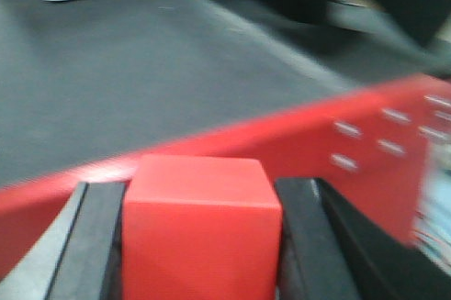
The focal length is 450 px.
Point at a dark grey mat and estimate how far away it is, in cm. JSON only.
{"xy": [85, 84], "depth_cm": 76.6}
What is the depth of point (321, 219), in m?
0.095
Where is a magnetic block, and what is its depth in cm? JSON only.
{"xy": [203, 216], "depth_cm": 9.3}
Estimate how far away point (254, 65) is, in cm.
81.5
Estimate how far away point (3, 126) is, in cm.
66.0
